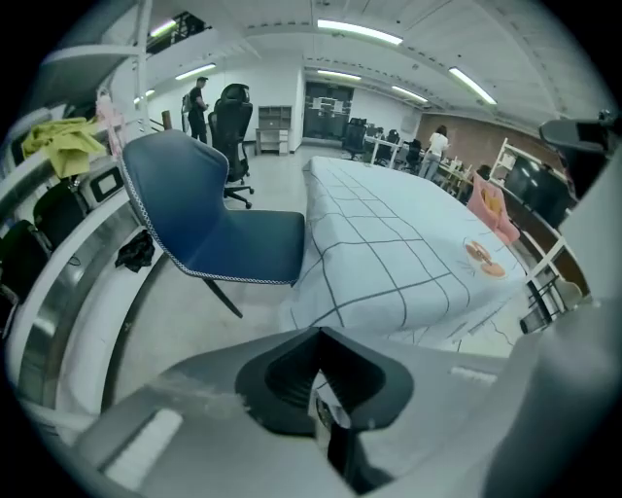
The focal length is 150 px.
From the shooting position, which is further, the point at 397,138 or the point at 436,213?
the point at 397,138

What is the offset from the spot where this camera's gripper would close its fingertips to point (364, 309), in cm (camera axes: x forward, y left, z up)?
(1.9, -3.7, 0.1)

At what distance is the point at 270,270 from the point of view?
1.371 ft

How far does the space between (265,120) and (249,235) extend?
14.062 ft

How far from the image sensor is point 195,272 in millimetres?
360

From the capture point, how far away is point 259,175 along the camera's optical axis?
7.233 feet

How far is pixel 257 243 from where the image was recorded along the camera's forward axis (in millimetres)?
488

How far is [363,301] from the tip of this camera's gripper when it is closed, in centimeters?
4.3

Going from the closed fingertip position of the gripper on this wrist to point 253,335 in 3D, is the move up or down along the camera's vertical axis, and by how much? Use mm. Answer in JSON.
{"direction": "down", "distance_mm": 373}

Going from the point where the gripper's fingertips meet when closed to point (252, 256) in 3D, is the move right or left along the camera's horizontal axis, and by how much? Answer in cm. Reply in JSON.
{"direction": "left", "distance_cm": 21.4}

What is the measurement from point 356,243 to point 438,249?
0.502 feet

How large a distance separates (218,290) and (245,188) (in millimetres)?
1486

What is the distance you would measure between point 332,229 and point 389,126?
665.0 centimetres

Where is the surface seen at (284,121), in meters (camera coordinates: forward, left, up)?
(2.958, 0.828, 3.400)

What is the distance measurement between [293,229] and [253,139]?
14.455 feet

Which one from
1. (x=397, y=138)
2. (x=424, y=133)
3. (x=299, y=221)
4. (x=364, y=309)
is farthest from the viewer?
(x=424, y=133)

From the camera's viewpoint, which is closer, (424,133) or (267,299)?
(267,299)

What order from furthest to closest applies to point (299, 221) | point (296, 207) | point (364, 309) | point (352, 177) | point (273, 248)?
point (296, 207) → point (299, 221) → point (273, 248) → point (352, 177) → point (364, 309)

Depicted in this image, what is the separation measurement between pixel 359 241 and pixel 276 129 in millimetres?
4358

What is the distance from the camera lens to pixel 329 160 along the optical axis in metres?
0.506

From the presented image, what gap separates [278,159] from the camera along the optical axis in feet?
10.152

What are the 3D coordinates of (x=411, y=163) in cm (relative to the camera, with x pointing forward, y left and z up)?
(401.0, -322.3, 305.0)

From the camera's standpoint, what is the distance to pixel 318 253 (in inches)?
7.46

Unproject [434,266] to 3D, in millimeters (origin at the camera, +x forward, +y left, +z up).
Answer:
(173, -166, -18)

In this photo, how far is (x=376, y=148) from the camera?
9.083 feet

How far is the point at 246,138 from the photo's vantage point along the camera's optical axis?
3222 millimetres

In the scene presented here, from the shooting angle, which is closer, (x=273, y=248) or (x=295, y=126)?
(x=273, y=248)
